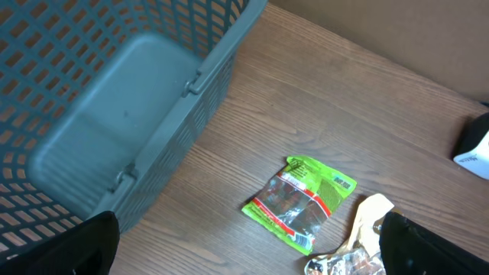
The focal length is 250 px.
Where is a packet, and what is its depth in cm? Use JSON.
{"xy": [302, 195], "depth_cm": 43.9}
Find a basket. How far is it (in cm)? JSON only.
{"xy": [116, 65], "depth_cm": 50.2}
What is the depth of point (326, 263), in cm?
43.5
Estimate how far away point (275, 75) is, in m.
0.540
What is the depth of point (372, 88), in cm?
54.4
